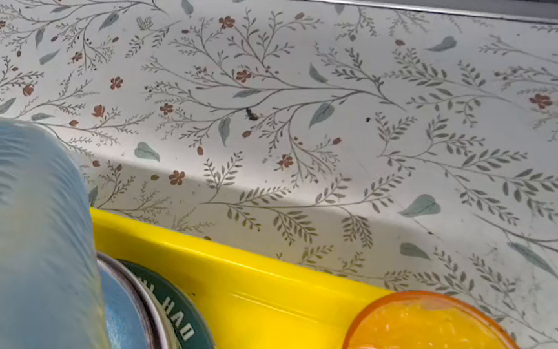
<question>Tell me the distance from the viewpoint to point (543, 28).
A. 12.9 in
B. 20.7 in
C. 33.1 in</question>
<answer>B. 20.7 in</answer>
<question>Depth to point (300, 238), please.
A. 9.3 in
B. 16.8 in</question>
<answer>B. 16.8 in</answer>
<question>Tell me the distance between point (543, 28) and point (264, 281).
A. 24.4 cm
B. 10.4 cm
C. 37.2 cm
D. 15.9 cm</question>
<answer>C. 37.2 cm</answer>
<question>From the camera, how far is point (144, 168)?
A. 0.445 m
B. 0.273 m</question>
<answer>A. 0.445 m</answer>
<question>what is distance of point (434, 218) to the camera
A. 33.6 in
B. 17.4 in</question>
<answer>B. 17.4 in</answer>
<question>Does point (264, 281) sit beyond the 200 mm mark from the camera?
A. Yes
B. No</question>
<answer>A. Yes</answer>
